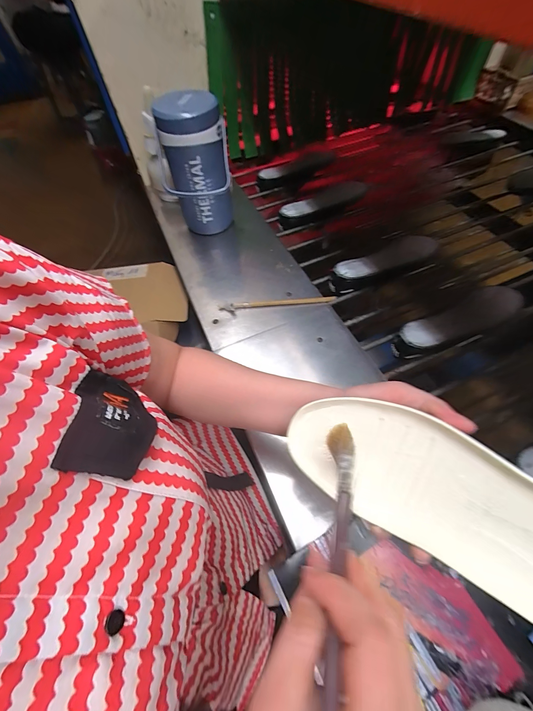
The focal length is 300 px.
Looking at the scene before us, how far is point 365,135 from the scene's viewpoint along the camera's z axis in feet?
3.497

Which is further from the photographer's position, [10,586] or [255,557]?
[255,557]

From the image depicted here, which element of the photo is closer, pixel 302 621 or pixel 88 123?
pixel 302 621

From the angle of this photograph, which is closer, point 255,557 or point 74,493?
point 74,493

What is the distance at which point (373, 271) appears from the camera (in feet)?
2.048

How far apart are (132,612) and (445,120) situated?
61.91 inches

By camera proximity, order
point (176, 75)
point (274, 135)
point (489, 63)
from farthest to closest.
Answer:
point (489, 63) > point (274, 135) > point (176, 75)

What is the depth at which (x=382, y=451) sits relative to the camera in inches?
9.52

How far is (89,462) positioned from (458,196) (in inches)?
45.55

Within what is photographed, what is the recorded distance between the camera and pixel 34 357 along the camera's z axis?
0.177 metres

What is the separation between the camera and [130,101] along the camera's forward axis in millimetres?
610

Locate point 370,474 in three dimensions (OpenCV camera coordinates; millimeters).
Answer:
(86, 98, 243)

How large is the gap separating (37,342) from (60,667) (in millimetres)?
170

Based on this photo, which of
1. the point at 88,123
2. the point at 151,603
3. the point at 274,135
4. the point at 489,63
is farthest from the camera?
the point at 88,123

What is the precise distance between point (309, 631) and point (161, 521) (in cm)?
10.5

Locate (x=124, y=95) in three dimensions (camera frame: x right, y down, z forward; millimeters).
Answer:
(-292, -535, 608)

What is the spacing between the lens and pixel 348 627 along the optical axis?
0.438 ft

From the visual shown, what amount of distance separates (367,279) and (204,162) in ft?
1.291

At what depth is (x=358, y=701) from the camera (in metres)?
0.118

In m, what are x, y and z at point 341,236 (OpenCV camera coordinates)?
(0.215, -0.341, 0.850)

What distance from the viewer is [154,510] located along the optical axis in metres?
0.191

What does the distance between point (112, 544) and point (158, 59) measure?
832 millimetres

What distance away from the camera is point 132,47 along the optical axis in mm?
556
